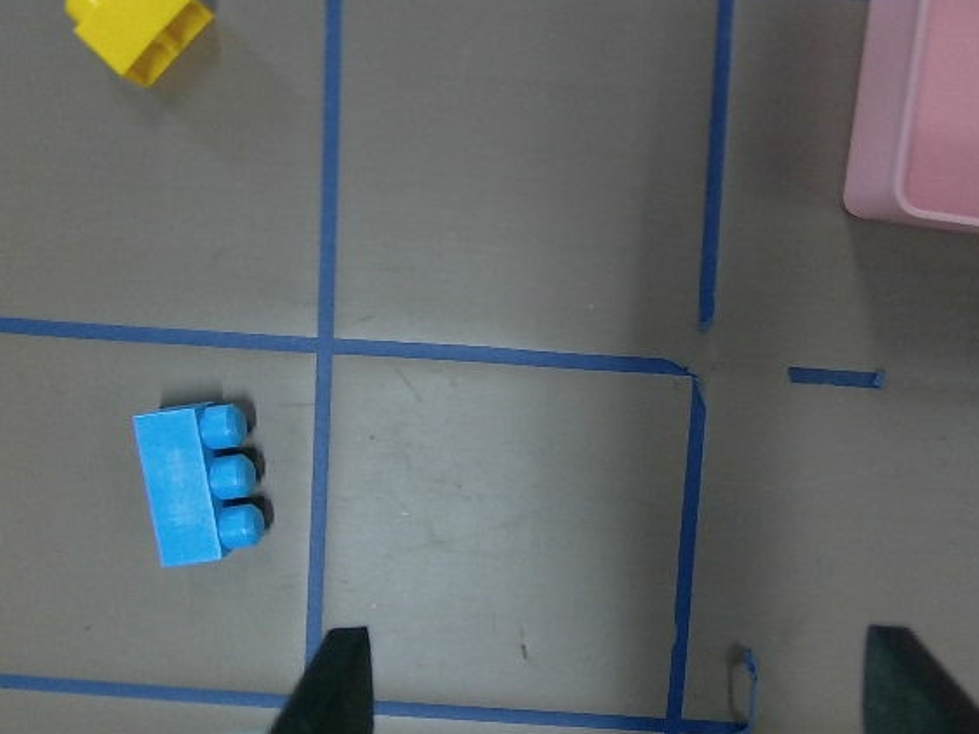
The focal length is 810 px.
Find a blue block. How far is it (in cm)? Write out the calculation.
Location: (195, 468)
Edge pixels: (186, 406), (216, 558)
Size in pixels = √((216 - 186)² + (558 - 406)²) = 155 px
Real size ≈ 9.5 cm
Depth = focal length · real size / size in pixels = 810 · 9.5 / 155 = 49.6 cm
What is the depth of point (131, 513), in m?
0.523
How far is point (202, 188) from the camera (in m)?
0.503
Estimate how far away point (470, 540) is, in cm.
52.6
